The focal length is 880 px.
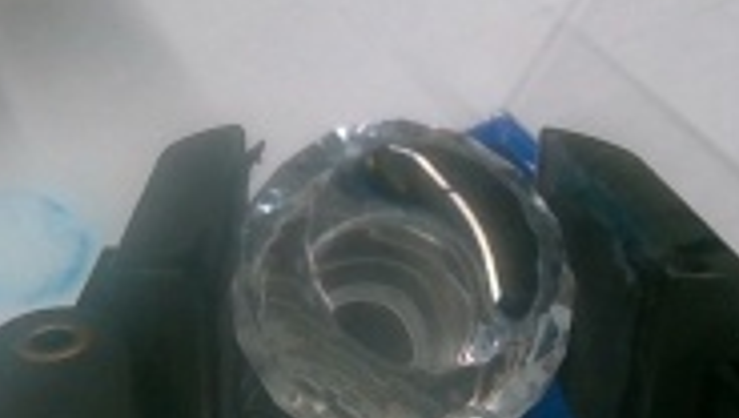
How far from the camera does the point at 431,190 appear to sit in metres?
0.092

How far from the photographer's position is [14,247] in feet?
0.851

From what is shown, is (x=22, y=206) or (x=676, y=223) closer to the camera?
(x=676, y=223)

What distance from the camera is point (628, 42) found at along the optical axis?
0.890 feet

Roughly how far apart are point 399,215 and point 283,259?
0.013 metres

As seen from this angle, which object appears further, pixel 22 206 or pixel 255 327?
pixel 22 206

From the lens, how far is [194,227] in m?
0.082

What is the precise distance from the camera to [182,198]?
87 mm

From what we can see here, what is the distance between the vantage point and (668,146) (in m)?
0.268

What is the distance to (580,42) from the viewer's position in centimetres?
28.2

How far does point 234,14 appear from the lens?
347 millimetres

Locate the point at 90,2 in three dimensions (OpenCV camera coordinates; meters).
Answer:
(-0.112, -0.083, 0.341)

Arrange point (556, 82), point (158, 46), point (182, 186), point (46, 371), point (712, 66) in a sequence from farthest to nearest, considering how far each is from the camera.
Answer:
point (158, 46) → point (556, 82) → point (712, 66) → point (182, 186) → point (46, 371)

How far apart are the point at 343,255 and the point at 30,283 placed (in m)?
0.189

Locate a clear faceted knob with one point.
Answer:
(403, 287)

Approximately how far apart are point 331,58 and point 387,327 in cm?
25.7

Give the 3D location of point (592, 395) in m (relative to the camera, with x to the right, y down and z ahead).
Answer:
(0.022, 0.019, 0.089)

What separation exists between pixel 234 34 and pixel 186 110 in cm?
4.7
